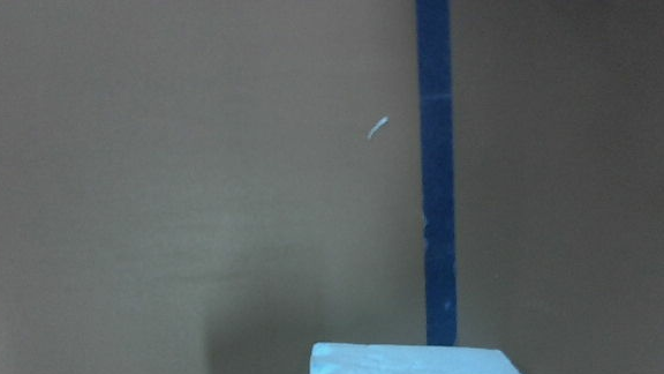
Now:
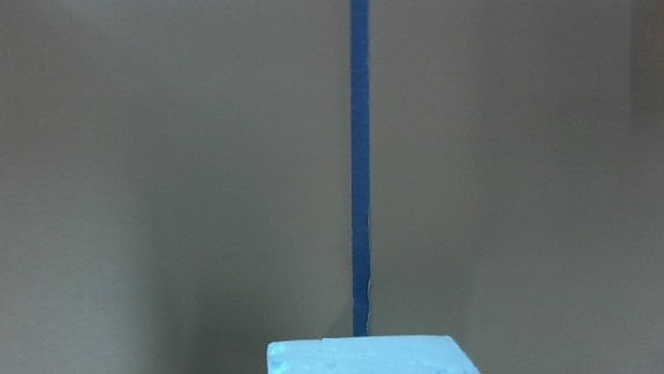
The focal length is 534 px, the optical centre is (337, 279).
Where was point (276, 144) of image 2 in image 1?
out of view
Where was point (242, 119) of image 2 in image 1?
out of view
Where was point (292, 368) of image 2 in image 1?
moved
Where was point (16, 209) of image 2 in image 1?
[656, 100]
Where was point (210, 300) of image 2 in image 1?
out of view
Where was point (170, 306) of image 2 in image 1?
out of view
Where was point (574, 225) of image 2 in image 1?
out of view
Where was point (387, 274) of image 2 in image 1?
out of view
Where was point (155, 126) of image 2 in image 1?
out of view
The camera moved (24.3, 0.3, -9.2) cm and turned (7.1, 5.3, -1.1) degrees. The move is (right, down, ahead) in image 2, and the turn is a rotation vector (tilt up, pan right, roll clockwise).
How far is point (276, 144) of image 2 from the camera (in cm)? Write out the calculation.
Same point in image 1: out of view, so can't triangulate
Depth ≈ 27.8 cm
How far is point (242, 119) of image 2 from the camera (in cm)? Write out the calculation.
Same point in image 1: out of view, so can't triangulate
Depth ≈ 27.6 cm
